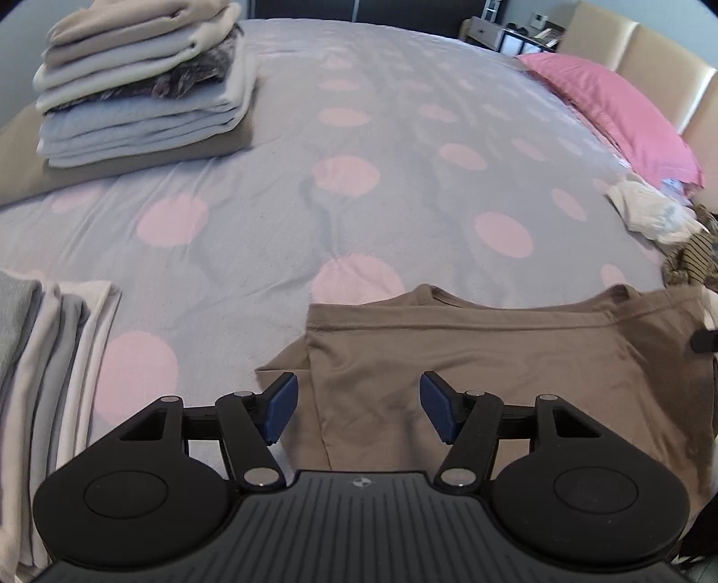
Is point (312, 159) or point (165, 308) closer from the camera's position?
point (165, 308)

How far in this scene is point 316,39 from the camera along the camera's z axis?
0.726 metres

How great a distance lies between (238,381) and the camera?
20.2cm

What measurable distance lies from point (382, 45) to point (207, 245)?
893 mm

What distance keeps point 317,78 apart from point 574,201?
48.6 cm

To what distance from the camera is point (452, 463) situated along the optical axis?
0.066m

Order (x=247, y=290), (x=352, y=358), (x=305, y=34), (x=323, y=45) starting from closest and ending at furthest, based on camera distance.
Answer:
(x=352, y=358) < (x=247, y=290) < (x=323, y=45) < (x=305, y=34)

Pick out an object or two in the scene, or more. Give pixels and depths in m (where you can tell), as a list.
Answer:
- headboard (651, 50)
- brown T-shirt (494, 359): 0.232 m
- bed (359, 180): 0.338 m

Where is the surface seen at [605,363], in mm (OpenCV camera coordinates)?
(220, 55, 246)

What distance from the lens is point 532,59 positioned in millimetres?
891

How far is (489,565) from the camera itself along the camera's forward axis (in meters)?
0.039

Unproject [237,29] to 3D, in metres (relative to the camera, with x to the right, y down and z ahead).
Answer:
(-0.193, -0.416, 0.356)

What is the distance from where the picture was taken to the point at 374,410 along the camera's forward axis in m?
0.196

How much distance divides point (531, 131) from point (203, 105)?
1.968ft

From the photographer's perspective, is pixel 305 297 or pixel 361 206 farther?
pixel 361 206

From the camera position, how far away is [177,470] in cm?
5.8

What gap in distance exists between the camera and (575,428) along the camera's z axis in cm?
7.6

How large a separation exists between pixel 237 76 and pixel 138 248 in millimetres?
219
